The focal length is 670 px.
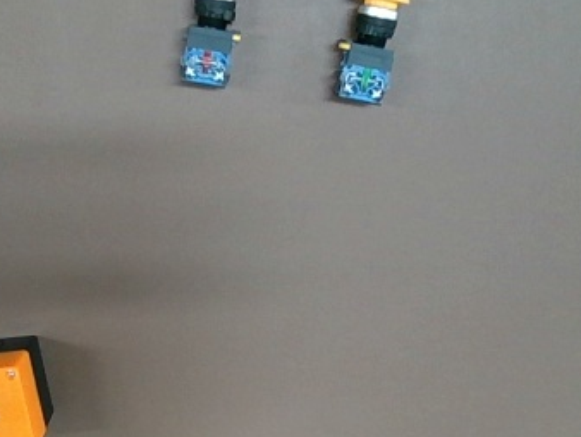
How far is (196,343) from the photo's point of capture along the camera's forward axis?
0.559m

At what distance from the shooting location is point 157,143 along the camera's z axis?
516 millimetres

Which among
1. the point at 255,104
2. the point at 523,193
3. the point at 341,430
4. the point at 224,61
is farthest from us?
the point at 341,430

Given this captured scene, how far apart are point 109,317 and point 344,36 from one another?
0.291 metres

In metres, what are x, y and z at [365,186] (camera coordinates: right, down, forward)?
(0.058, -0.024, 0.542)

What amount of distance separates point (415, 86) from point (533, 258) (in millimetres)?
177

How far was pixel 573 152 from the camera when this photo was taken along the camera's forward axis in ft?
1.814

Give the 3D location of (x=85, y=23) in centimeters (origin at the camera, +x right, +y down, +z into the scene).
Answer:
(-15.2, -14.3, 49.0)

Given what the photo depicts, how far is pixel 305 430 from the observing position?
58.9 cm

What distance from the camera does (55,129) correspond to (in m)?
0.505

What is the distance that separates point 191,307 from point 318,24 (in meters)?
0.243

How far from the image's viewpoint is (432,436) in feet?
1.980

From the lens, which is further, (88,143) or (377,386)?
(377,386)

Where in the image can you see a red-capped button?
(214, 24)

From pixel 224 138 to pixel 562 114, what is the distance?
26.3 cm

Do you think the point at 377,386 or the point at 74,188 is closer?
the point at 74,188

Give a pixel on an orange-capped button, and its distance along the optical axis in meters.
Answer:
(372, 43), 0.500 meters

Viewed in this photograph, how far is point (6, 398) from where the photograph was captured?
0.486m

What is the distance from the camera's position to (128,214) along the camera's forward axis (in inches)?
20.73
